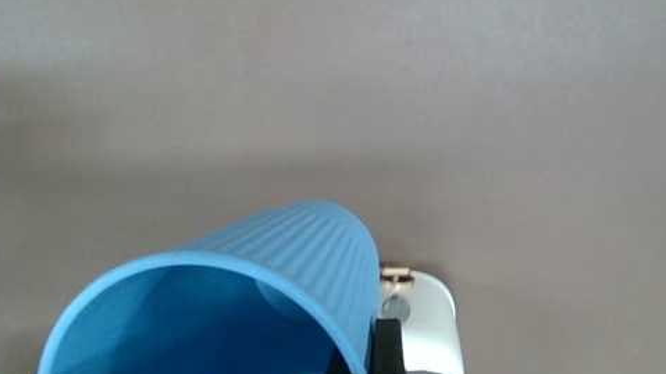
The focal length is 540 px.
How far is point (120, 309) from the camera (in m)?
0.158
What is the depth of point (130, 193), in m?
0.575
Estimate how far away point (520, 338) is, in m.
0.596
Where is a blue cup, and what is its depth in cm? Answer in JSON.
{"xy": [245, 312], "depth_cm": 22.1}
